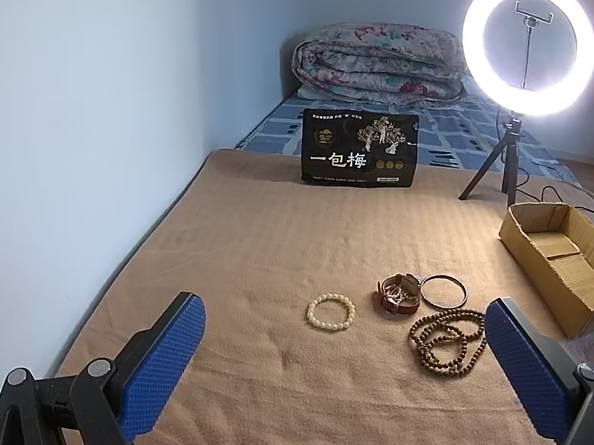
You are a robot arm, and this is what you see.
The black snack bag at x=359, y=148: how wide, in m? 0.151m
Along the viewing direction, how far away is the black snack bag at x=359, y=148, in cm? 66.9cm
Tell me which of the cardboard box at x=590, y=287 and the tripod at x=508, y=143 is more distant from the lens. The tripod
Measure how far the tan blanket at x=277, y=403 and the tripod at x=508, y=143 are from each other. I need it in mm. 586mm
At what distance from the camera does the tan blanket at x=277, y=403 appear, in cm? 30.2cm
